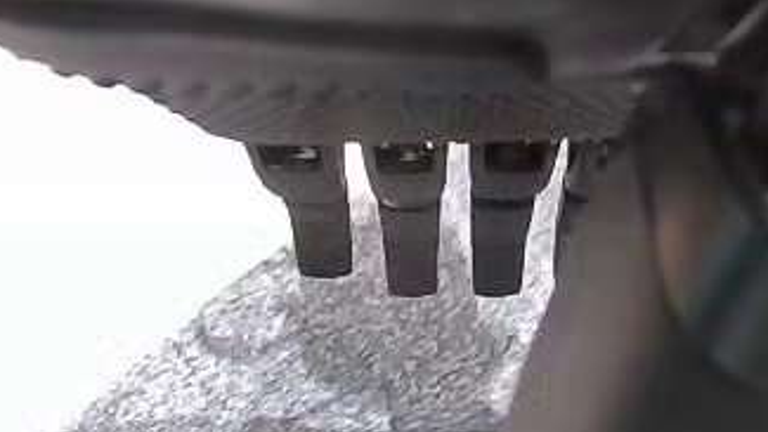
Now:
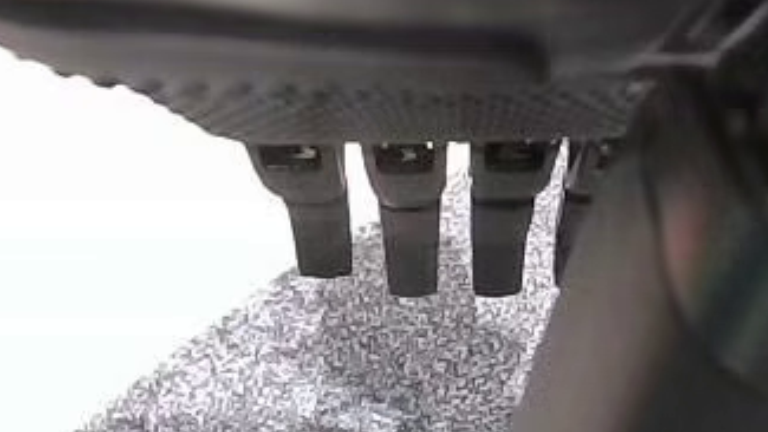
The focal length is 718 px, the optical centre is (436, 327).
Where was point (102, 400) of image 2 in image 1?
[56, 425]
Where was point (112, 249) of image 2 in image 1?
[55, 264]
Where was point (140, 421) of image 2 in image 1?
out of view
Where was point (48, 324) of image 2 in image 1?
out of view
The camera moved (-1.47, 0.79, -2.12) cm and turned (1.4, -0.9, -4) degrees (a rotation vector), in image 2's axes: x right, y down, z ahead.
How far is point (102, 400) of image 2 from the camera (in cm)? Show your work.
Same point in image 1: (56, 425)
Lens distortion: small
Corrected for the turn = (56, 425) rotated by (-1.4, 0.9, 4) degrees = (63, 416)
Shift in x = 63 − 102 = -39 px
Pixels from centre = 63 − 436 = -373 px
Depth = (focal length × move right − pixels from centre × move ahead) ÷ shift = (718 × (-1.47) − (-373) × (-2.12)) ÷ (-39) = (-1055.46 − 790.76) ÷ (-39) = -1846.22 ÷ (-39) = 47.3 cm
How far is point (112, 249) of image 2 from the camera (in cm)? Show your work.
Same point in image 1: (55, 264)
Lens distortion: small
Corrected for the turn = (55, 264) rotated by (-1.4, 0.9, 4) degrees = (75, 256)
Shift in x = 75 − 112 = -37 px
Pixels from centre = 75 − 436 = -361 px
Depth = (focal length × move right − pixels from centre × move ahead) ÷ shift = (718 × (-1.47) − (-361) × (-2.12)) ÷ (-37) = (-1055.46 − 765.32) ÷ (-37) = -1820.78 ÷ (-37) = 49.2 cm
